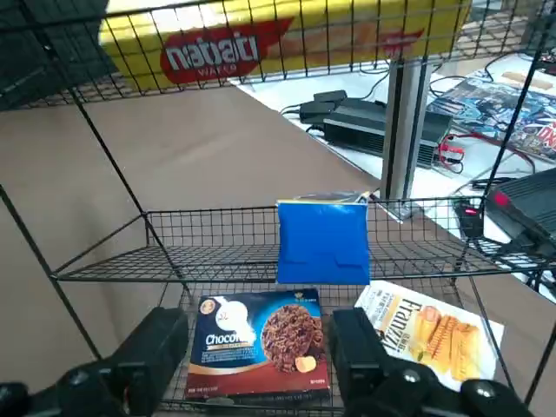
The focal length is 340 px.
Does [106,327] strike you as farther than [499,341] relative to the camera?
Yes

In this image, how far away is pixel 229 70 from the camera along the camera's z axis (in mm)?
198

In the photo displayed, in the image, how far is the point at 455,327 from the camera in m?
0.379

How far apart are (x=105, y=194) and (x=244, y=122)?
0.390 metres

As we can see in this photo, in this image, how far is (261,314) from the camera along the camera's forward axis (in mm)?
415

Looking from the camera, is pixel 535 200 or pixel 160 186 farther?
pixel 160 186

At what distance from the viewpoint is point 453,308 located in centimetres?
39.7

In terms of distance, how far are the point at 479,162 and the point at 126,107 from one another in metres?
1.017

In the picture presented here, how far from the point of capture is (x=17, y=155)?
37.26 inches

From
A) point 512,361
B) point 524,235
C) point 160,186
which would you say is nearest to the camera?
point 512,361

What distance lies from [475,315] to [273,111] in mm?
712

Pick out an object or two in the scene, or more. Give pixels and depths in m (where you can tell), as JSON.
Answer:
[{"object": "black wire rack", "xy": [221, 248]}, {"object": "yellow pack", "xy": [260, 48], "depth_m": 0.184}, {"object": "blue snack pack", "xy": [323, 241], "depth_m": 0.207}]

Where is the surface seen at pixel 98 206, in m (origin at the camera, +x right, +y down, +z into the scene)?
(-0.393, -0.012, 0.721)

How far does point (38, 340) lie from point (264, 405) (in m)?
0.371

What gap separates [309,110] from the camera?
2.865ft

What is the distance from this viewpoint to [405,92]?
1.462ft

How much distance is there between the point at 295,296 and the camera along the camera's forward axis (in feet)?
1.403

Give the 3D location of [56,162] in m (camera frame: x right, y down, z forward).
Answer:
(-0.596, -0.131, 0.884)
